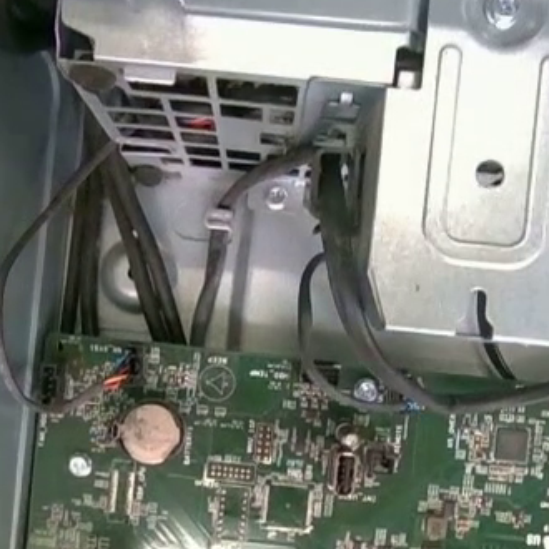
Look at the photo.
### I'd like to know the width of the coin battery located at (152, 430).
I'd put it at 2.0 cm.

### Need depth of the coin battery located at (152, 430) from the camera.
It's roughly 22.0 cm from the lens.

